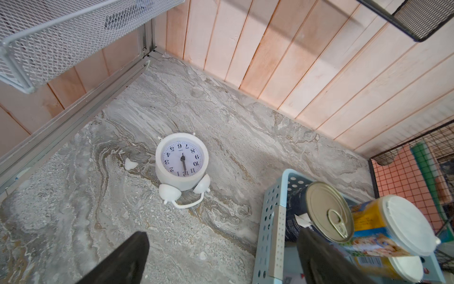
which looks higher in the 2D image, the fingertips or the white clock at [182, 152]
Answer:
the white clock at [182, 152]
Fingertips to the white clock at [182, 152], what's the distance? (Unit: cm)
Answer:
19.9 cm
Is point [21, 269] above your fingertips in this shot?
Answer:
no
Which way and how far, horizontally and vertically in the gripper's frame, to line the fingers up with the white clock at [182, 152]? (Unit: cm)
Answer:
left: 7.1 cm, then down: 4.7 cm
